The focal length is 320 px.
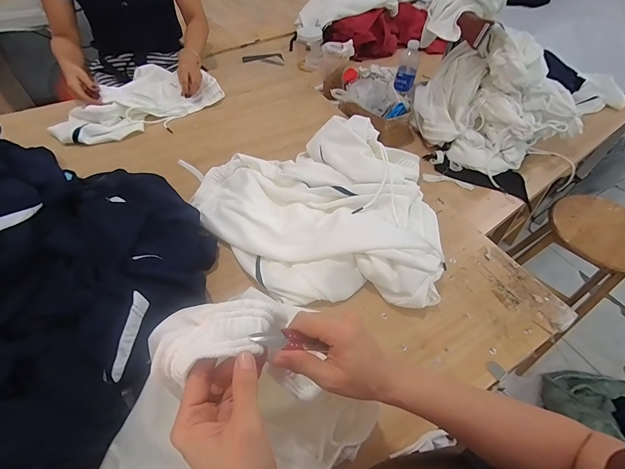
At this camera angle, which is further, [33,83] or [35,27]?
[33,83]

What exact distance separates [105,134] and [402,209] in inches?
30.66

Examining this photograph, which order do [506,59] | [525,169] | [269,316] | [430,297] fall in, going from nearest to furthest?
[269,316]
[430,297]
[506,59]
[525,169]

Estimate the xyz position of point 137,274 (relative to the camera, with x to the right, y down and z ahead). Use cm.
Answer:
(-26.4, 6.0, 47.8)

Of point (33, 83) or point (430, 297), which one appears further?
point (33, 83)

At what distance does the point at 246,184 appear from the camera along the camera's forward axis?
682mm

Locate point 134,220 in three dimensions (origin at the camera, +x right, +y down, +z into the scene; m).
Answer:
(-0.297, -0.023, 0.528)

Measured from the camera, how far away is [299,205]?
2.212 ft

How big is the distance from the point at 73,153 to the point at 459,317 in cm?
94.9

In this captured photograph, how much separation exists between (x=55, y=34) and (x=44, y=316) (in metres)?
0.957

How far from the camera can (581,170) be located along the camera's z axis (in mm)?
1531

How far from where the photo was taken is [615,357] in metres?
1.292

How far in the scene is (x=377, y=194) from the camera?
66.2 cm

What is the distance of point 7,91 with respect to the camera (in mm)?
1599

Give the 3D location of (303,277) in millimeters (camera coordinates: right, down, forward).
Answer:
(-16, 76, 566)

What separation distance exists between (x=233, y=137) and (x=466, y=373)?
75.3 centimetres

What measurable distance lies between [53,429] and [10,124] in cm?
82.4

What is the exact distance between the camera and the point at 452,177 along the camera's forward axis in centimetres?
84.9

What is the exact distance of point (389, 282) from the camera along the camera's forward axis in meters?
0.552

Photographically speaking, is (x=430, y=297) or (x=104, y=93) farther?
(x=104, y=93)

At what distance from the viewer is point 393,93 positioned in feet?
3.085

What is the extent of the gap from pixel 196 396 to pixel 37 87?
2437 mm

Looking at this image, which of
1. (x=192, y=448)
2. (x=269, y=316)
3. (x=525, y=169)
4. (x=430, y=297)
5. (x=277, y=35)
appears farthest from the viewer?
(x=277, y=35)
